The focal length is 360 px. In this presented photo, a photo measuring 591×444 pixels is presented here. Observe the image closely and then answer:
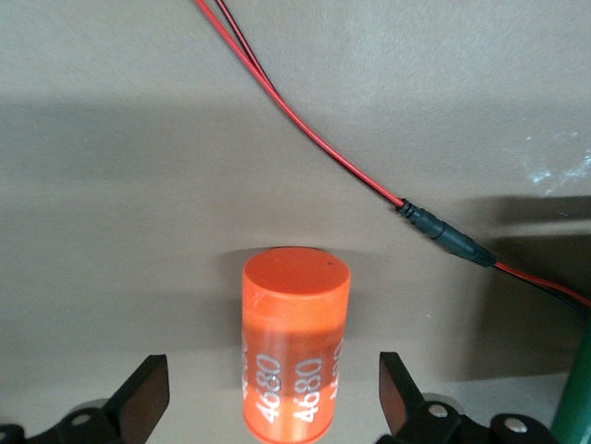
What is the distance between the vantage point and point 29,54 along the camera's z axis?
0.438ft

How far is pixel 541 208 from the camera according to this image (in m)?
0.18

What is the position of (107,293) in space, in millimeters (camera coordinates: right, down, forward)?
(-93, 33, 173)

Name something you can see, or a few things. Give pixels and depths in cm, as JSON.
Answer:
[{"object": "orange cylinder", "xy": [296, 343], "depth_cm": 14.2}]

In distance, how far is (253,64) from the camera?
14.2 cm

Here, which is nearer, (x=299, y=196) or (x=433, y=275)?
(x=299, y=196)

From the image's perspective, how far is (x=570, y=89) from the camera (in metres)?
0.16

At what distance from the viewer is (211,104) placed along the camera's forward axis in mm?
146

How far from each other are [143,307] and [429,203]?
150mm

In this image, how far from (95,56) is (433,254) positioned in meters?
0.17

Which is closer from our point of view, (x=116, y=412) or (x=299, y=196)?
(x=116, y=412)

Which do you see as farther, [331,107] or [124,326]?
[124,326]

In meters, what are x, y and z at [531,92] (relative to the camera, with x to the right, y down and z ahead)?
(0.103, -0.059, 0.157)

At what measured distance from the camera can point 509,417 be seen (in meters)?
0.10

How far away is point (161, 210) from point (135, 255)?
2.6cm

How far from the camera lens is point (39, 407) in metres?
0.19

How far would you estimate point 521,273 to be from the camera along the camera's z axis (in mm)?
186

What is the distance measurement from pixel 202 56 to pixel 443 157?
11.3cm
